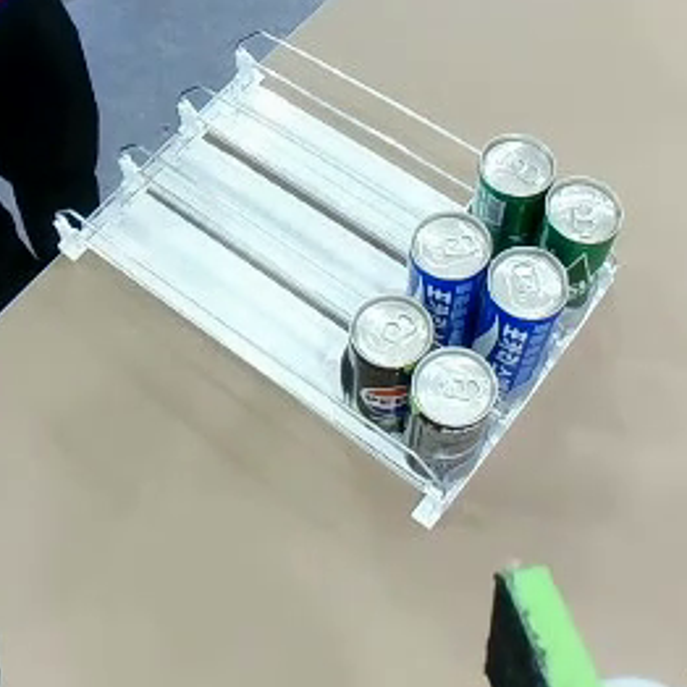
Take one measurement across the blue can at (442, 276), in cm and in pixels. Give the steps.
Actual span: about 4.6 cm
Opposite edges: (410, 271), (483, 284)
Span in the image = sqrt((483 - 410)^2 + (284 - 271)^2) = 74 px
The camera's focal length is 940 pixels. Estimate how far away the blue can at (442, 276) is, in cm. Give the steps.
Depth = focal length * actual span / span in the image = 940 * 4.6 / 74 = 58.4 cm
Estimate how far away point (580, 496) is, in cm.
63.4
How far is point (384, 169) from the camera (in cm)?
77.6
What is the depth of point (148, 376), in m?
0.717
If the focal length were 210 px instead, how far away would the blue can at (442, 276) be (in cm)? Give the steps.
Depth = focal length * actual span / span in the image = 210 * 4.6 / 74 = 13.1 cm
